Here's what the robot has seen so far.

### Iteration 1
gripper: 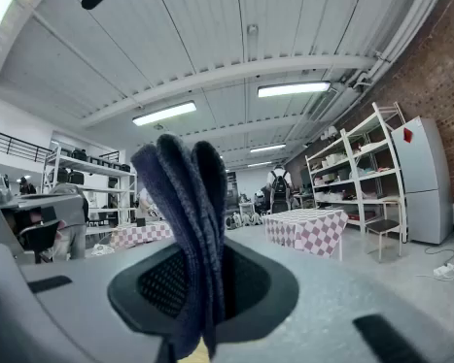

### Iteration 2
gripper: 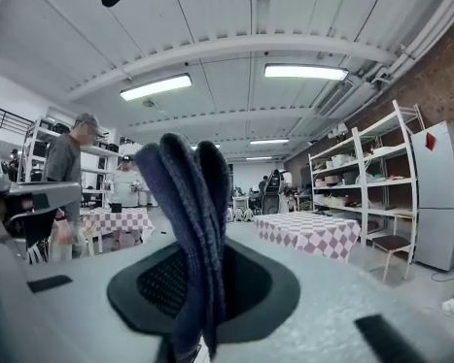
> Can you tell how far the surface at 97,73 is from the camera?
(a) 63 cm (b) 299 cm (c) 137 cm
c
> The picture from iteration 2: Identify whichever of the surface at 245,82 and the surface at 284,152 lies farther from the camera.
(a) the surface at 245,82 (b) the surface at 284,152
b
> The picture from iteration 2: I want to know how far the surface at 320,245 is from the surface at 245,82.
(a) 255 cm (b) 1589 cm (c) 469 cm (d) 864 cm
a
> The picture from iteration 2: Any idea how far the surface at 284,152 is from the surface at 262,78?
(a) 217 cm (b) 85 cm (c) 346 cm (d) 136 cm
c
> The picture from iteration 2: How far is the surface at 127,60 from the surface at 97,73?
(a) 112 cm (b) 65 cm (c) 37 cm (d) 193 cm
b
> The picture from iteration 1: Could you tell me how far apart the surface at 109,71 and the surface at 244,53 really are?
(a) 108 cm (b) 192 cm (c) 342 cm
b
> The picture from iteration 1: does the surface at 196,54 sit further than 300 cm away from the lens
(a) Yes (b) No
b
